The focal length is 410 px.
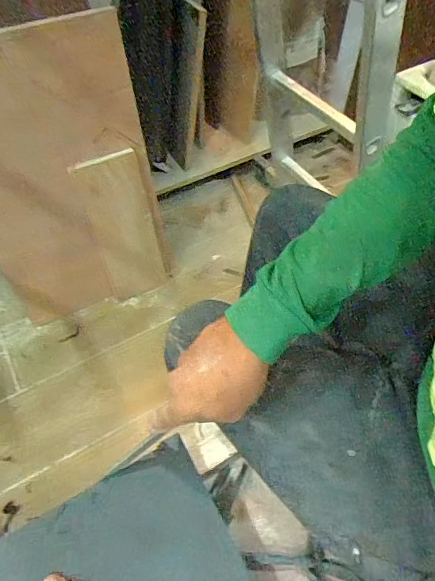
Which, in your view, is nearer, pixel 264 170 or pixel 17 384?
pixel 17 384

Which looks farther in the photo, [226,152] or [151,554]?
[226,152]

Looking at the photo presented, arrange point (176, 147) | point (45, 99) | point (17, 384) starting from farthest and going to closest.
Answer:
point (176, 147) → point (17, 384) → point (45, 99)

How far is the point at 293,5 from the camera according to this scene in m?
1.179

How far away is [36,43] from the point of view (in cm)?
74.8

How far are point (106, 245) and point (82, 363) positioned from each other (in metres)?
0.306

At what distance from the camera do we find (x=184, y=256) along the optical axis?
1.226m

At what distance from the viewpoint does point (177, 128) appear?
1254mm

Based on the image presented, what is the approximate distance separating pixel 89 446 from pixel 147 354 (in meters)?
0.251

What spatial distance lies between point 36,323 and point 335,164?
46.04 inches

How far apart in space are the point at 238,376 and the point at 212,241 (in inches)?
37.94

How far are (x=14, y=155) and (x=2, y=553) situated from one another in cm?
69.7

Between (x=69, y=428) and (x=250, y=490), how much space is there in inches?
23.15

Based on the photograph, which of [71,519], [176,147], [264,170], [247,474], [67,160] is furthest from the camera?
[264,170]

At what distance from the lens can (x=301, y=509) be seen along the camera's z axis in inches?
16.75

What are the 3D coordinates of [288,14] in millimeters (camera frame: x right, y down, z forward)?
(208, -803, 1202)

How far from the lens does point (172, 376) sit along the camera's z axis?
395 millimetres

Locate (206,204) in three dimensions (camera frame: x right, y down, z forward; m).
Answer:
(-0.039, -0.303, 1.455)

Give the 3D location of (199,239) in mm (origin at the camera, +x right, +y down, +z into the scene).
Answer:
(-55, -157, 1279)

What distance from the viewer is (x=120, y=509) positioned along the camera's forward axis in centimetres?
46.8

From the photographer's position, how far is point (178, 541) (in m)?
0.471

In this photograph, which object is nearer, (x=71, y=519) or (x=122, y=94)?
(x=71, y=519)

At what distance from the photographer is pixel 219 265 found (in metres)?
1.243
